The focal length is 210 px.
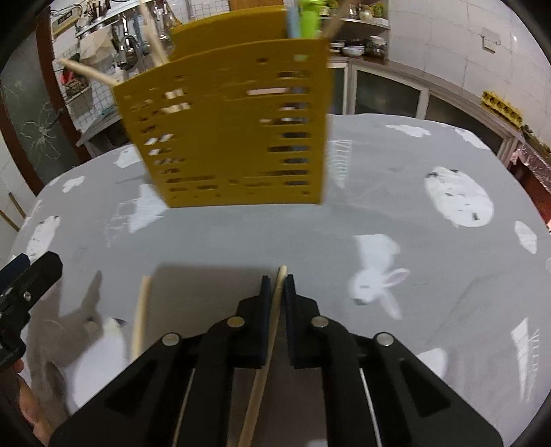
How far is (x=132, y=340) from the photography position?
10.8 centimetres

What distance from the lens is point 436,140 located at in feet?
0.762

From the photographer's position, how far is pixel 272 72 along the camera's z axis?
97 mm

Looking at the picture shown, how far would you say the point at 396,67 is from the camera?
2.687ft

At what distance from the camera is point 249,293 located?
5.12 inches

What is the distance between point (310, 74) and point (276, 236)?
113 mm

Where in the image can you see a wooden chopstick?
(281,271)

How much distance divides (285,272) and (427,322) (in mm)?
103

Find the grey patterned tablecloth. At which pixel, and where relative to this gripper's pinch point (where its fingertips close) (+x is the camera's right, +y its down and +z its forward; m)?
[395,192], offset (0.109, -0.067, 0.043)

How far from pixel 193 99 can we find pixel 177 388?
0.483ft

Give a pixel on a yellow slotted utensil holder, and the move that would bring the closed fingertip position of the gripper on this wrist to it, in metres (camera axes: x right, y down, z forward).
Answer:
(234,137), offset (-0.029, -0.096, 0.004)

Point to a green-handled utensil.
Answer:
(308, 17)

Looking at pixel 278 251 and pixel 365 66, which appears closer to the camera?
pixel 278 251

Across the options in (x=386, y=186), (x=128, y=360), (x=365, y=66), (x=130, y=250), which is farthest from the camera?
(x=365, y=66)

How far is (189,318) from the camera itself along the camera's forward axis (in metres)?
0.121

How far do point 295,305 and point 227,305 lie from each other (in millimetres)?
53

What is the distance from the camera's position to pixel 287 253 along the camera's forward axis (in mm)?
146

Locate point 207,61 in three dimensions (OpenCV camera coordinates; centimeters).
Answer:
(-3.9, -9.4, 9.0)

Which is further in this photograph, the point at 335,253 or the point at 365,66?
the point at 365,66

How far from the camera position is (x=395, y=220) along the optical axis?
154mm

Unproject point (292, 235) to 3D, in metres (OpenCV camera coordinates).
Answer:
(0.012, 0.007, 0.156)
